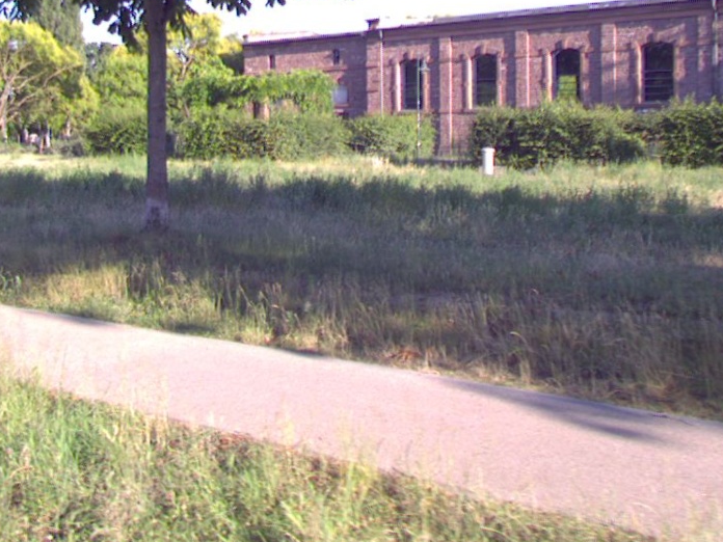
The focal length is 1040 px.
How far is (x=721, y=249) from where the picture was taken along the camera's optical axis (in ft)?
35.9

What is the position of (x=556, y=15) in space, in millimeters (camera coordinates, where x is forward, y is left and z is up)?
(48032, -8935, 11505)

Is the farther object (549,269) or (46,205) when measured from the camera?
(46,205)

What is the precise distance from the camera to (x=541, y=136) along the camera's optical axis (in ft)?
111

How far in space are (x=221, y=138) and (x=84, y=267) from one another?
1293 inches

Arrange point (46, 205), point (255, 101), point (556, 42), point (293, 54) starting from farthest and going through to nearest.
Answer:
point (293, 54) → point (556, 42) → point (255, 101) → point (46, 205)

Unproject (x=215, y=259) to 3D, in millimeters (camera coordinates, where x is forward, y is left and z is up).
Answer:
(9554, 1359, 103)

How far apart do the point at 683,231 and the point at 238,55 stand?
2128 inches

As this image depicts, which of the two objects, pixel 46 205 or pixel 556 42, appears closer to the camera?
pixel 46 205

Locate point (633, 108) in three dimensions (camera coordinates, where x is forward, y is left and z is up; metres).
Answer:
(46.80, -11.91, 7.06)

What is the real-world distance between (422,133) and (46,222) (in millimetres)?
36713

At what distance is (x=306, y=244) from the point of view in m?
10.1

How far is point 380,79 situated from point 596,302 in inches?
1893

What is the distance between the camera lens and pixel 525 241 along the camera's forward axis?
1169 centimetres

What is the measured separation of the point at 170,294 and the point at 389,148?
38.1 metres

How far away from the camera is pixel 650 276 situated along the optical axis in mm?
8447

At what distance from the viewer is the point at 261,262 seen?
30.9 feet

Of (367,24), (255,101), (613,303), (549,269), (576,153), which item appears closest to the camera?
(613,303)

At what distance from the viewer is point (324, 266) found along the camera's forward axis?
924cm

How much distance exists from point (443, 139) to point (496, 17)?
255 inches

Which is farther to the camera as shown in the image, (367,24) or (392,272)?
(367,24)

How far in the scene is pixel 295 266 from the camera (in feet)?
29.5

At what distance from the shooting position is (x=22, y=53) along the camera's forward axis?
214ft
